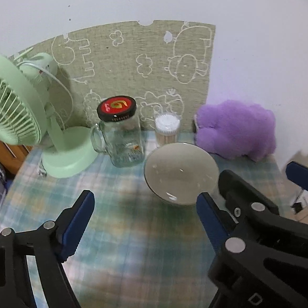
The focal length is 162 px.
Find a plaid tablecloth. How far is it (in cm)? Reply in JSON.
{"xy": [116, 216], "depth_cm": 28.0}
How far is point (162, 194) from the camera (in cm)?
23.7
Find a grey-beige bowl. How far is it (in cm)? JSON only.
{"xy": [181, 172], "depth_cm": 30.0}
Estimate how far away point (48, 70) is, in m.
0.26
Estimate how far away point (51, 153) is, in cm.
37.2
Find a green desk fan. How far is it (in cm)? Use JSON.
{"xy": [11, 113], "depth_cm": 16.6}
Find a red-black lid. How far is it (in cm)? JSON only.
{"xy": [117, 107], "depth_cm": 27.1}
